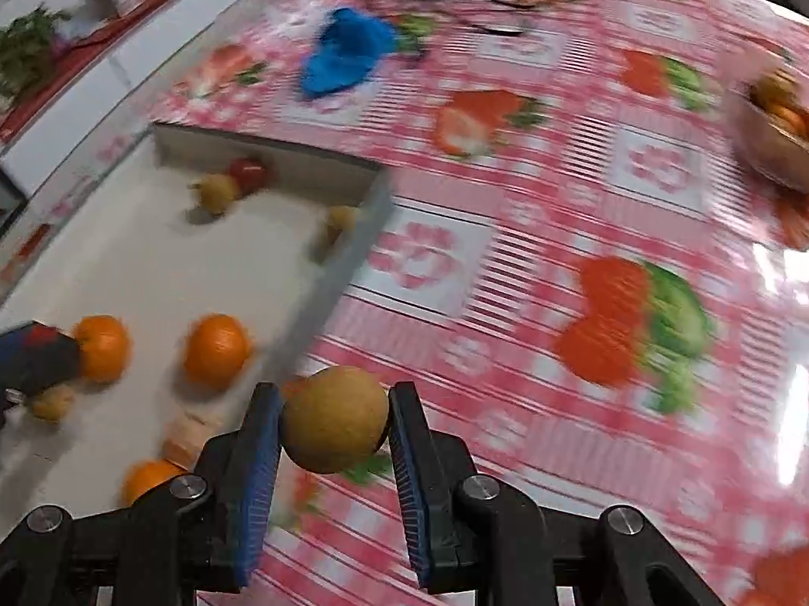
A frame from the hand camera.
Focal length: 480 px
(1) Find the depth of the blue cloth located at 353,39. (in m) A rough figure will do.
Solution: I'd say 0.38 meters.
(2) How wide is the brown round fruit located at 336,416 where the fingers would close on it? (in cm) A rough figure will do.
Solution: I'd estimate 3 centimeters.
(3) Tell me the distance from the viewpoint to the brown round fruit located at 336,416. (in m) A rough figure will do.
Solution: The depth is 0.10 meters.
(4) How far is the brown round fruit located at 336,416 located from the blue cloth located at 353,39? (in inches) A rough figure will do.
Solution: Estimated: 14 inches.
